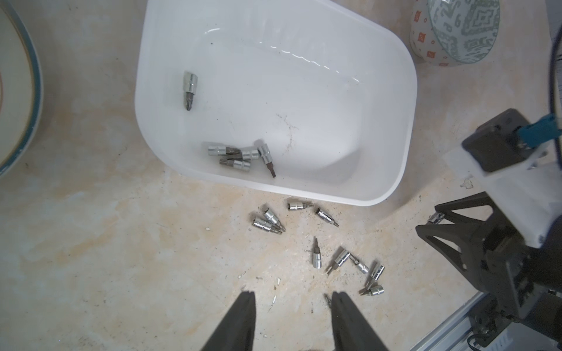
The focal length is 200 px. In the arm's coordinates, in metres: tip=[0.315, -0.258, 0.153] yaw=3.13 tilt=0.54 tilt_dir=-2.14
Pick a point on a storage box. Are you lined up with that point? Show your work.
Storage box: pixel (304, 106)
Going straight down, the gripper lands at: (249, 226)
Offset right in the picture ≈ 0.065 m
Offset up in the picture ≈ 0.133 m
Picture right, in the arm's axes = (cos(yaw), sin(yaw)) = (cos(3.13), sin(3.13)) = (-1.000, 0.012)
Picture up, in the arm's axes = (-sin(yaw), cos(yaw)) = (-0.012, -1.000)
Move = offset right * picture right + offset up * picture up = 0.065 * (-1.000, 0.012) + 0.133 * (-0.012, -1.000) = (-0.067, -0.132) m
Goal = tip + move = (0.315, -0.258) + (-0.067, -0.132) = (0.248, -0.390) m
Distance to move = sqrt((-0.067)^2 + (-0.132)^2) = 0.148 m
Lined up (within 0.02 m)? 0.148 >= 0.02, so no
